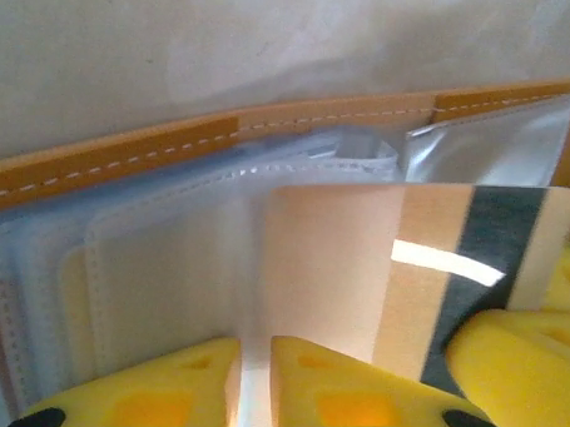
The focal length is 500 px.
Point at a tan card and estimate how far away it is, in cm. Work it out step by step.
Location: (419, 251)
Edge pixels: (265, 279), (544, 290)
Span in pixels = sqrt((544 - 265)^2 + (290 - 279)^2) = 279 px
Physical span: about 5.3 cm
Distance = focal length * physical span / span in pixels = 500 * 5.3 / 279 = 9.5 cm
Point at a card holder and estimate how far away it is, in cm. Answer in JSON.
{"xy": [43, 175], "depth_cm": 6.3}
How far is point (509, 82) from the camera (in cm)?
12.7
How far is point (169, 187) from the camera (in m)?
0.069
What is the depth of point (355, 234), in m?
0.087
